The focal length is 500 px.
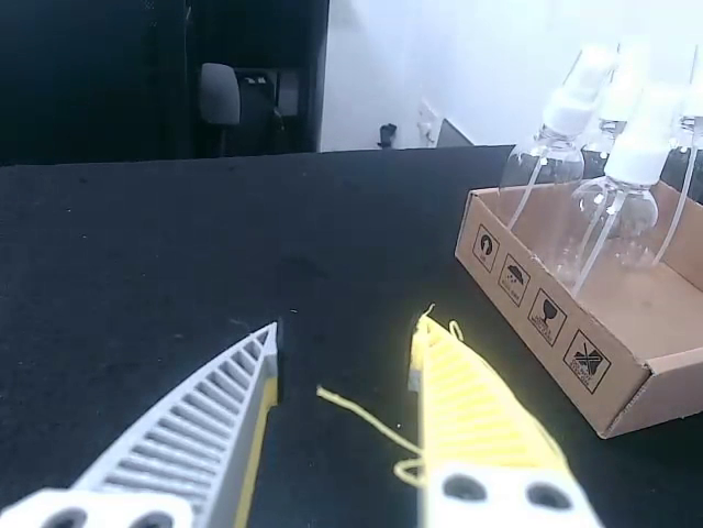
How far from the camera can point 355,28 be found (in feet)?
5.126

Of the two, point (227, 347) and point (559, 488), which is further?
point (227, 347)

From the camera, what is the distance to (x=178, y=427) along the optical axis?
0.081 m

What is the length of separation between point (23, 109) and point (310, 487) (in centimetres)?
63.5

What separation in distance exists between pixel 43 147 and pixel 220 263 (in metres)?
0.485

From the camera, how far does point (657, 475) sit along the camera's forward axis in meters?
0.226

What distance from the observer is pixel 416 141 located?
1625mm

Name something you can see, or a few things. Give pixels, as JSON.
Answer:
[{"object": "thin yellow thread", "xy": [368, 416]}]

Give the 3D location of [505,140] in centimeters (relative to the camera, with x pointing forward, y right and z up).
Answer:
(118.4, 39.8, 27.8)

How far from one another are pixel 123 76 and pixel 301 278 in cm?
47.4

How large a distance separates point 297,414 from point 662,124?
0.680 feet

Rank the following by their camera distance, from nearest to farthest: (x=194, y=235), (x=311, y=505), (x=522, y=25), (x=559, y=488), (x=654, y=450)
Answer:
1. (x=559, y=488)
2. (x=311, y=505)
3. (x=654, y=450)
4. (x=194, y=235)
5. (x=522, y=25)

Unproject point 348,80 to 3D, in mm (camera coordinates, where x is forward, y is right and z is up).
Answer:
(1646, 37, 582)

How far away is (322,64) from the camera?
1.507 m

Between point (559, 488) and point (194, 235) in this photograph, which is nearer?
point (559, 488)

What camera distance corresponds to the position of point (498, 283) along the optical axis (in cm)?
29.7

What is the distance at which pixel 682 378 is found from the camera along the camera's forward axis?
0.208 m

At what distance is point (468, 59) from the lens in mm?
1290
